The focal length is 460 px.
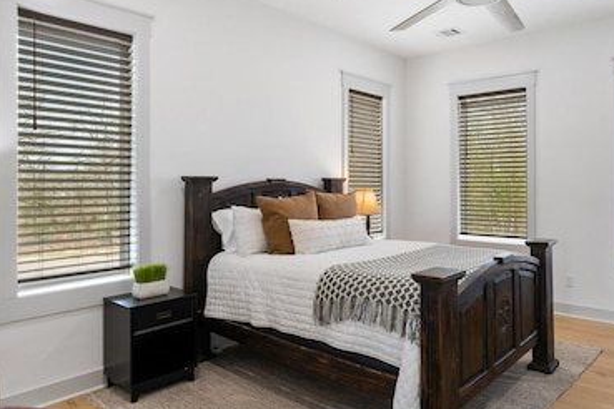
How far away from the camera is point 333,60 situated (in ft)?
15.9

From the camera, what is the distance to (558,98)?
4407 millimetres

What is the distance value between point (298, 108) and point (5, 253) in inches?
102

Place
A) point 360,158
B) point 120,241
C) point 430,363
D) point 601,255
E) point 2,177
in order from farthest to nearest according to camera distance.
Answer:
point 360,158 > point 601,255 > point 120,241 > point 2,177 > point 430,363

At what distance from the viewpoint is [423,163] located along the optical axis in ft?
18.5

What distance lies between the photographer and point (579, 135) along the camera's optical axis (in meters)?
4.26

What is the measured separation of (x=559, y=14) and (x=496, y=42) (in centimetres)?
85

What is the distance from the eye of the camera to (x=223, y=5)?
393 centimetres

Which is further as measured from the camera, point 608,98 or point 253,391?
point 608,98

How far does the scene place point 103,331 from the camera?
3340 millimetres

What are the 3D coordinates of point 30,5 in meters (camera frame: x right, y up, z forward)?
(-1.64, 1.21, 3.02)

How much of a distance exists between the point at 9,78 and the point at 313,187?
254 centimetres

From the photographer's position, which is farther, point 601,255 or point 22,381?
point 601,255

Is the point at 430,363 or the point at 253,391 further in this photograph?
the point at 253,391

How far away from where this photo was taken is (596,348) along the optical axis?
3.46m

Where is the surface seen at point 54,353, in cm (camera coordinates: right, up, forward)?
(-156, -94, 316)

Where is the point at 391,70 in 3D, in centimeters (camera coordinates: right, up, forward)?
(108, 166, 556)

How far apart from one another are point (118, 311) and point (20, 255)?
2.17ft

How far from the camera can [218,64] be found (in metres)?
3.91

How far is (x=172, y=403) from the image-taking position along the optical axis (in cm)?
301

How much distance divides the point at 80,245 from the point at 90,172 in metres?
0.49

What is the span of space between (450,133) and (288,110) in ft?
6.89

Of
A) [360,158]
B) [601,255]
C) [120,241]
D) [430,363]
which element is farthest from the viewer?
[360,158]
